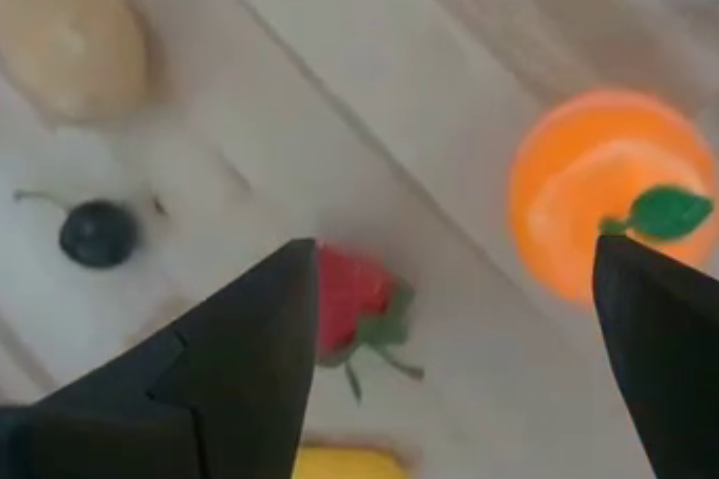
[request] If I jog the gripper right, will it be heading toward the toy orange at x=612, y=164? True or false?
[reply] true
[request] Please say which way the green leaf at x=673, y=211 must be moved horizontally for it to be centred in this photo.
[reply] left
